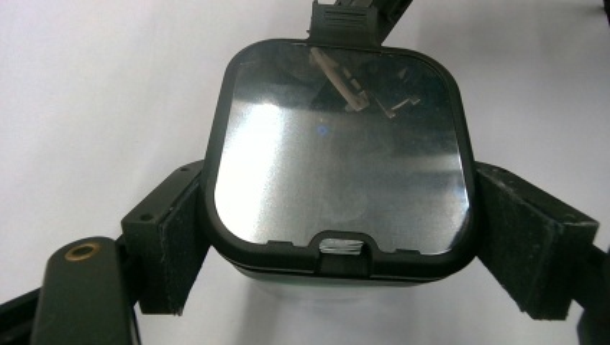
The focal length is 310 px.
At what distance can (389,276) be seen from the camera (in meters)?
0.076

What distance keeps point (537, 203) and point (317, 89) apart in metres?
0.063

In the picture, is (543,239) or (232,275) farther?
(232,275)

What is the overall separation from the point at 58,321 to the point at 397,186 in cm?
7.4

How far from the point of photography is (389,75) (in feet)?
0.311

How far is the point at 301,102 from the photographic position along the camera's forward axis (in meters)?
0.090

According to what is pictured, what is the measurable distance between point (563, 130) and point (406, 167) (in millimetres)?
194

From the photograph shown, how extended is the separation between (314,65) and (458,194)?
5.5 centimetres

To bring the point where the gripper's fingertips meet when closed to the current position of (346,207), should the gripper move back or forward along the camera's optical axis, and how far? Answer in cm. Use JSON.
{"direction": "back", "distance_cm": 3.2}

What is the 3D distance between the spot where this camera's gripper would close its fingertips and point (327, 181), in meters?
0.030

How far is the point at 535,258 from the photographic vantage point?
70mm

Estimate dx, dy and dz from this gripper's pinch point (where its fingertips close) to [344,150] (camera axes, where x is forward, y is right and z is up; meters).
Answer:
(-0.026, 0.001, 0.008)

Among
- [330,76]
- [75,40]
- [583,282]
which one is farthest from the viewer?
[75,40]

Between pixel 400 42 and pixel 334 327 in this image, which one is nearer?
pixel 334 327

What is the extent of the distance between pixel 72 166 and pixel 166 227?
0.144m

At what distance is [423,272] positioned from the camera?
0.075 m

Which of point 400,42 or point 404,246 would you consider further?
point 400,42

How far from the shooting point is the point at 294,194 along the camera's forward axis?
0.080 m

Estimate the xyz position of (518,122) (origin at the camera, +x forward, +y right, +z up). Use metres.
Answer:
(0.207, 0.143, 0.033)

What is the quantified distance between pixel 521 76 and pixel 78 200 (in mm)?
294

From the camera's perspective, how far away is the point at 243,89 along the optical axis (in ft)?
0.299

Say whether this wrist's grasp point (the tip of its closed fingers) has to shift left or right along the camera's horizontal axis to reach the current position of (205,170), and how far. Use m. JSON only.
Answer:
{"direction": "left", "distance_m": 0.037}

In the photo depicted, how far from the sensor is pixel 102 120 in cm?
18.4

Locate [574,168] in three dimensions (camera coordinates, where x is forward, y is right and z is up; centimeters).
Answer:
(19.8, 17.2, 0.2)

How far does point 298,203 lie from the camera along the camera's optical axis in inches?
3.11

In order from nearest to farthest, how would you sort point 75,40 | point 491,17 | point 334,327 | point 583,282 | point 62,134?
1. point 583,282
2. point 334,327
3. point 62,134
4. point 75,40
5. point 491,17

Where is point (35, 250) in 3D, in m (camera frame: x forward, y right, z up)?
(0.153, -0.134, -0.039)
